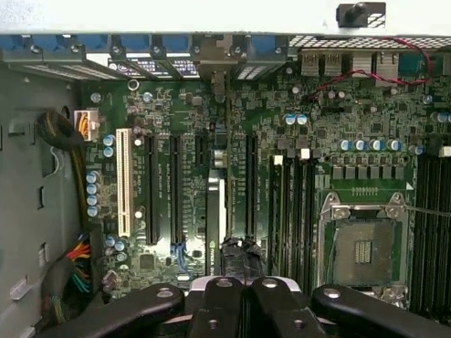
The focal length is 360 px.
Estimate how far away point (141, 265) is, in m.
0.300
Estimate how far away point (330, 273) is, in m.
0.303
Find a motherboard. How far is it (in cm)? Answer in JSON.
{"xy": [279, 168], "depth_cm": 27.5}
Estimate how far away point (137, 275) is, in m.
0.301
